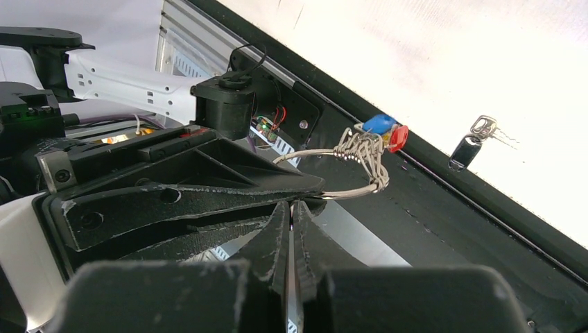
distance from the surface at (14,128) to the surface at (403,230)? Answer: They're about 43.7 centimeters apart.
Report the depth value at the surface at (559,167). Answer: Somewhere near 30.8 centimeters.
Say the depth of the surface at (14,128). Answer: The surface at (14,128) sits about 20.7 centimeters away.
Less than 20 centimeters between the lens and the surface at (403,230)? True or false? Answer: false
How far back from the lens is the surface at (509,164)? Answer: The depth is 33.3 centimeters.
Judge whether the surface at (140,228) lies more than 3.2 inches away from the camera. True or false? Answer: true
